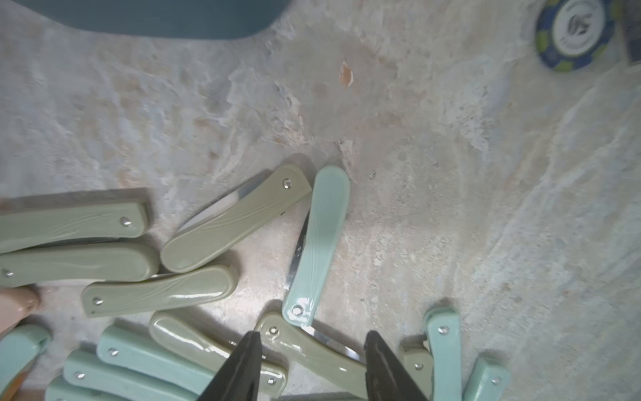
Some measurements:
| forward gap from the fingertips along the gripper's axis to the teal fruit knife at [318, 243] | 0.057 meters. |
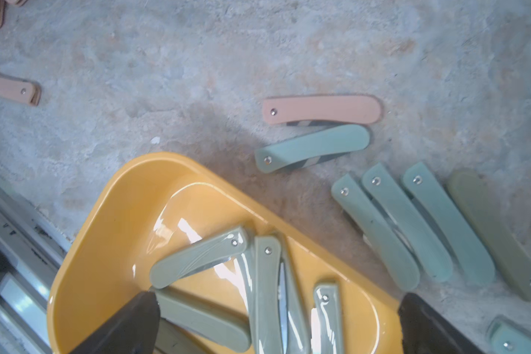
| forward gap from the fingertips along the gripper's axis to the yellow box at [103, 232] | 0.083 meters. |
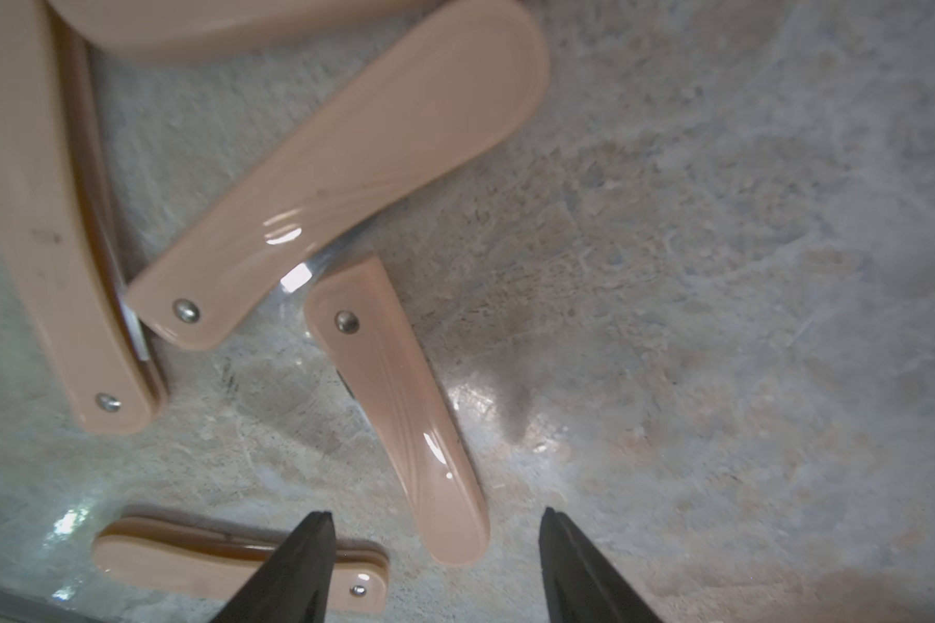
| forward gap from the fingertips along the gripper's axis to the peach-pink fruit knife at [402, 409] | 0.013 meters. |
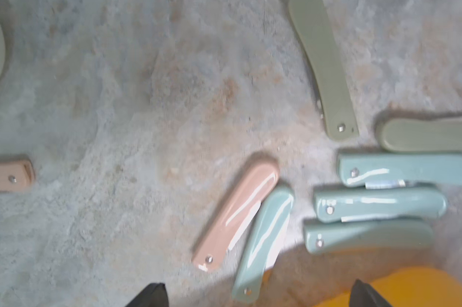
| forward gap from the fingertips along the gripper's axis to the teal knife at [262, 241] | 0.075 meters. |
